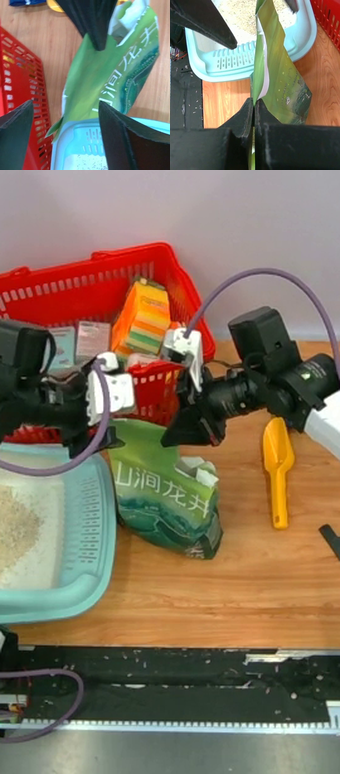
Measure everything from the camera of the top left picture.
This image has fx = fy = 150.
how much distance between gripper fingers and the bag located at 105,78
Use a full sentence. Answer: Right now, the bag located at 105,78 is 8.6 cm from the gripper tips.
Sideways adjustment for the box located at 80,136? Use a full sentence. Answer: With respect to the gripper tips, the lateral displacement of the box located at 80,136 is 3.1 cm right.
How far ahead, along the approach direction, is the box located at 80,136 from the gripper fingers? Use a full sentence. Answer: The axial distance from the jaws to the box located at 80,136 is 4.4 cm.
